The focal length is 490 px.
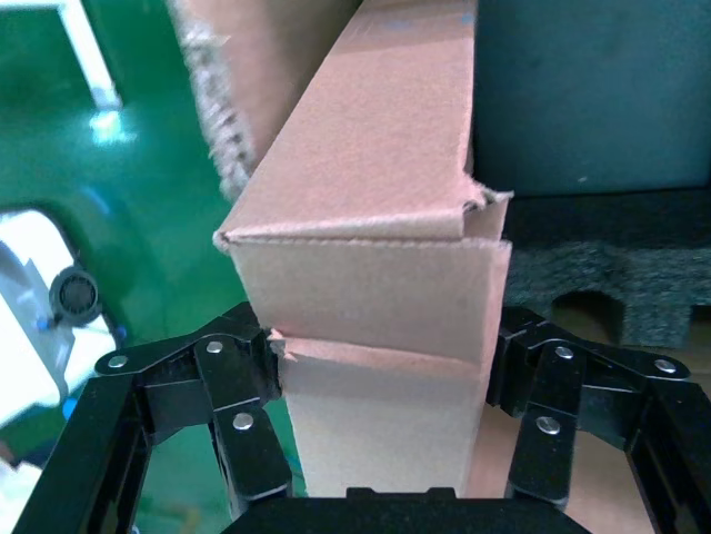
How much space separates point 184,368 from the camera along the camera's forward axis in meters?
0.123

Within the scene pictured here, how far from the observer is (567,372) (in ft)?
0.375

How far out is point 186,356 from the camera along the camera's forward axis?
12.4 cm

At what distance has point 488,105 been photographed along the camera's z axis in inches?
16.52

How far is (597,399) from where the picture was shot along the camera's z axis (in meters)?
0.118

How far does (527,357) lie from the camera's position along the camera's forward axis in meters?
0.129

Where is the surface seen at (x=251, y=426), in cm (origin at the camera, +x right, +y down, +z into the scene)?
(-2.0, 3.1, 9.4)

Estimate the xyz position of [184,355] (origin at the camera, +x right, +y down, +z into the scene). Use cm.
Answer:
(-4.4, 2.3, 12.4)

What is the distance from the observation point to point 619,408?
116 millimetres

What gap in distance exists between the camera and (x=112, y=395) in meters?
0.104

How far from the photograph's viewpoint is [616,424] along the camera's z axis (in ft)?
0.389
